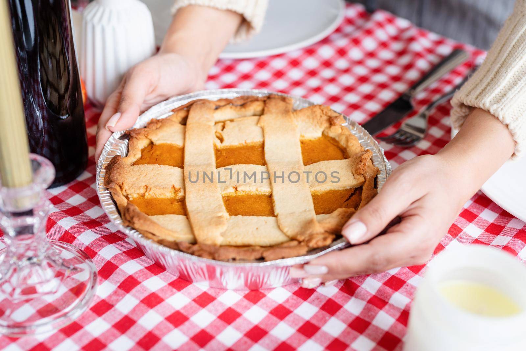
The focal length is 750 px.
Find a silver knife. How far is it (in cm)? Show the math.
Pixel: (407, 96)
Edge pixels: (369, 132), (465, 51)
Size in pixels = sqrt((465 - 369)^2 + (132 - 51)^2) = 126 px
Actual size ≈ 13.0 cm
Depth = focal length * actual size / size in pixels = 750 * 13.0 / 126 = 77.4 cm
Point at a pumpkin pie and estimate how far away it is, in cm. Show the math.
Pixel: (241, 179)
Edge pixels: (105, 183), (376, 173)
Size in pixels = sqrt((376 - 105)^2 + (183 - 173)^2) = 271 px
Actual size ≈ 22.3 cm
Depth = focal length * actual size / size in pixels = 750 * 22.3 / 271 = 61.7 cm
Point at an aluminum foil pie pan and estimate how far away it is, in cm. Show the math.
Pixel: (207, 265)
Edge pixels: (100, 202), (378, 189)
Size in pixels = sqrt((378 - 100)^2 + (202 - 189)^2) = 278 px
Actual size ≈ 20.5 cm
Depth = focal length * actual size / size in pixels = 750 * 20.5 / 278 = 55.3 cm
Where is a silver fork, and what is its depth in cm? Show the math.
Pixel: (419, 121)
Edge pixels: (393, 144), (476, 68)
Size in pixels = sqrt((476 - 393)^2 + (144 - 68)^2) = 113 px
Actual size ≈ 11.1 cm
Depth = focal length * actual size / size in pixels = 750 * 11.1 / 113 = 73.7 cm
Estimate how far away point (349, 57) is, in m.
0.864
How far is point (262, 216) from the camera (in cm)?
58.5
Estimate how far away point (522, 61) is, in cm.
63.4
